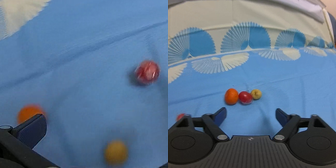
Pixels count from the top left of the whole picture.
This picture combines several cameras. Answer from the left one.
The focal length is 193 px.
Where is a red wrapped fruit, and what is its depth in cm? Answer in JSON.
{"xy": [146, 71], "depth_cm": 23.4}
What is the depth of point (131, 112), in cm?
23.2
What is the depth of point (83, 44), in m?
0.291
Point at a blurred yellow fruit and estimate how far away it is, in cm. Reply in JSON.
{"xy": [116, 151], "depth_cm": 19.4}
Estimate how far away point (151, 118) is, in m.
0.226
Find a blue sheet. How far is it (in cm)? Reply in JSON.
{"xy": [89, 41], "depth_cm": 29.4}
